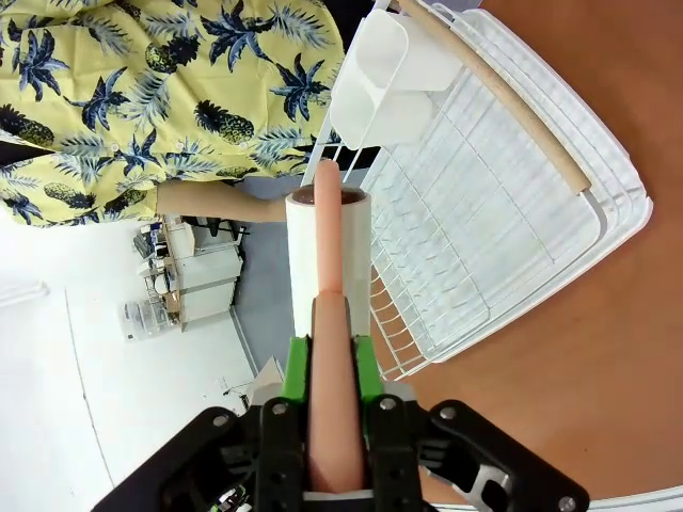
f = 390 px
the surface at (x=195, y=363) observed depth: 4.896 meters.
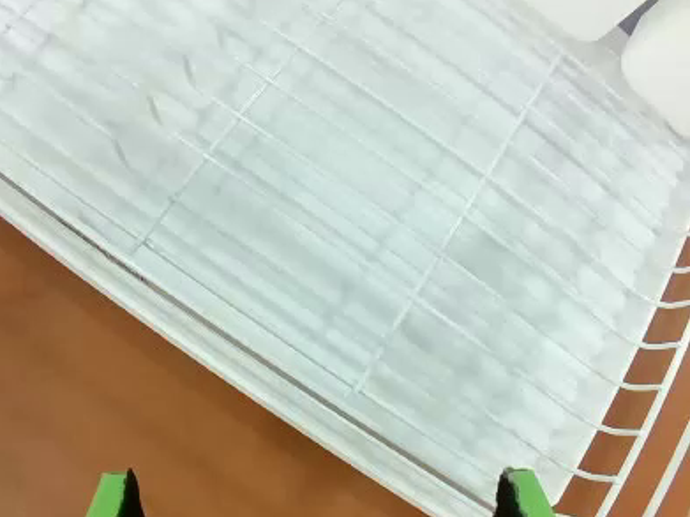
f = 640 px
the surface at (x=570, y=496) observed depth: 0.310 meters.
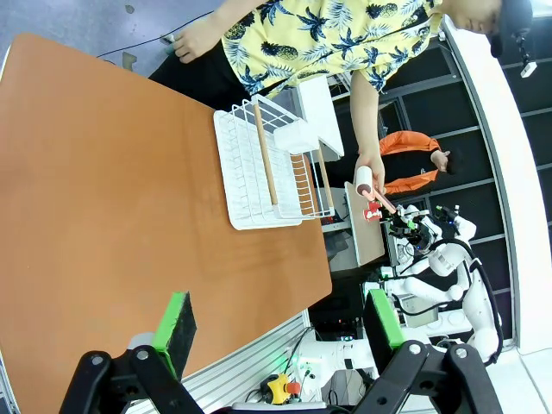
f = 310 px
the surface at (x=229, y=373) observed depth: 0.726 meters.
